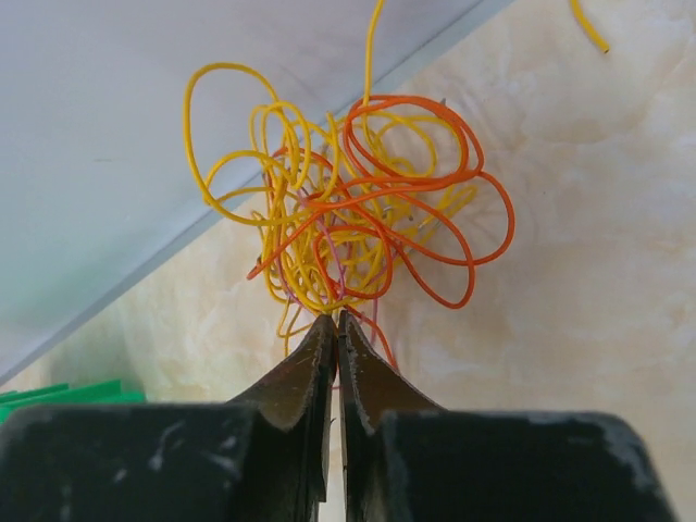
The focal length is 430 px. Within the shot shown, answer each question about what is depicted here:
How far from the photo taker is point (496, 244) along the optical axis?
0.146 meters

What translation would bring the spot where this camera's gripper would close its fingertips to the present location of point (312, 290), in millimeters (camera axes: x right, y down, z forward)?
(-9, -11, 6)

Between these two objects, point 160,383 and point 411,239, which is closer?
point 411,239

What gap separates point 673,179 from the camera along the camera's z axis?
0.117 meters

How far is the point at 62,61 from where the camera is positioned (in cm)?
12.9

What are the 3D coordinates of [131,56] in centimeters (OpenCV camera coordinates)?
(-6.9, -6.7, 13.5)

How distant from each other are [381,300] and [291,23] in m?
0.105

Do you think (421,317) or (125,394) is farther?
(125,394)

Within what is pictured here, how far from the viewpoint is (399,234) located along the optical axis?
16.2cm

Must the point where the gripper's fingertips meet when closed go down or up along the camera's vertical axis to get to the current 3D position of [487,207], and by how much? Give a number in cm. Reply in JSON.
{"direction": "up", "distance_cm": 4.0}

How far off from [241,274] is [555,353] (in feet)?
0.496

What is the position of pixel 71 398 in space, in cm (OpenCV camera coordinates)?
(-17.2, 8.4, 26.3)

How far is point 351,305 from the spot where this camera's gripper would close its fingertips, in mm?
23

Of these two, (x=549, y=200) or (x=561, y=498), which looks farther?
(x=549, y=200)

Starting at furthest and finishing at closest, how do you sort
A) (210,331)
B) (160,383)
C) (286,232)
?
(160,383)
(210,331)
(286,232)

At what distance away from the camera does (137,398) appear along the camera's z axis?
27.5cm

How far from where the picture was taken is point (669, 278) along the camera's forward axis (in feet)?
0.386

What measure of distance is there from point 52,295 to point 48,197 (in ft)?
0.464

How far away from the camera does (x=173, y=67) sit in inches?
5.70

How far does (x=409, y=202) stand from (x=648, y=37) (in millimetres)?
84

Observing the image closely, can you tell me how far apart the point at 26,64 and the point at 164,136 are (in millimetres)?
54

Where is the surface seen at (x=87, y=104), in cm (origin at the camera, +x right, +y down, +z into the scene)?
(-9.2, -5.6, 14.8)

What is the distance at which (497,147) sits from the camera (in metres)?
0.145

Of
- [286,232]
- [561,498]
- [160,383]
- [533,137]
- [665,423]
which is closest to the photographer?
[561,498]

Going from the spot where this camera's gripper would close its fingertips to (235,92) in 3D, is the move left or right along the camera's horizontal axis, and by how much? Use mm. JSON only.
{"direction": "left", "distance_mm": 40}

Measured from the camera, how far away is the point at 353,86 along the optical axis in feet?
0.593

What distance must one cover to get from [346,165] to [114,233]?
16.2 centimetres
